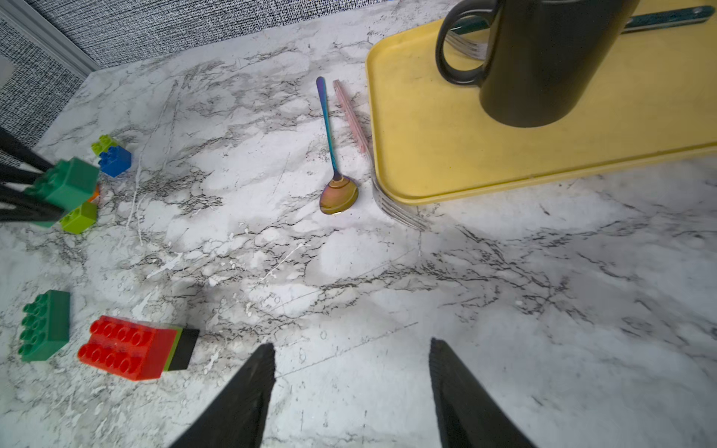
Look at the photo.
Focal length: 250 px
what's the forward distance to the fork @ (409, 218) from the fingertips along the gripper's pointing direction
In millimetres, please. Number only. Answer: 134
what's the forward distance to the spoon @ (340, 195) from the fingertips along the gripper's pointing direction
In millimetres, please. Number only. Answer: 162
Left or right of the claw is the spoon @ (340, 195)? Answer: left
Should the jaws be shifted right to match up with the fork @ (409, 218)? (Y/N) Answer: Y
